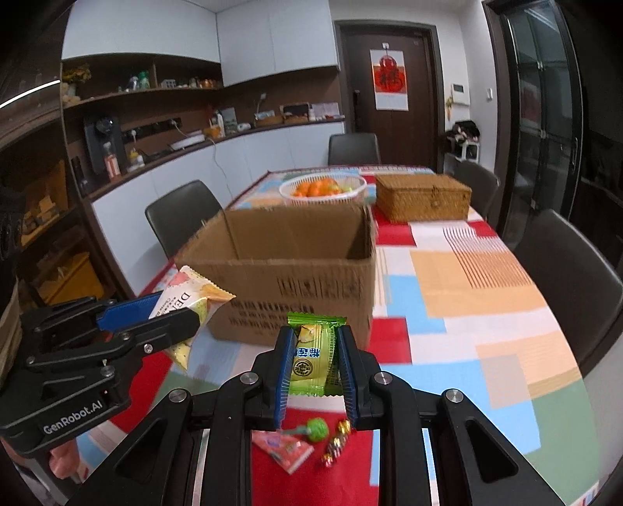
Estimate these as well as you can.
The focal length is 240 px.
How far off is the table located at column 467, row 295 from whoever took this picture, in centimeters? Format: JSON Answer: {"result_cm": 35.2}
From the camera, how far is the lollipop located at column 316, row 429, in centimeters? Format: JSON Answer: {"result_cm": 20.4}
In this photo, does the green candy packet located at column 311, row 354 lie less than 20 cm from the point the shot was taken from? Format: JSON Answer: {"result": true}
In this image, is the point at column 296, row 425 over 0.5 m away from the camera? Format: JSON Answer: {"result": false}
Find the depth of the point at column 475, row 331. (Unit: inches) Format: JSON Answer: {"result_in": 11.5}
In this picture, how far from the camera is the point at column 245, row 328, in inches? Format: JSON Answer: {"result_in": 11.9}
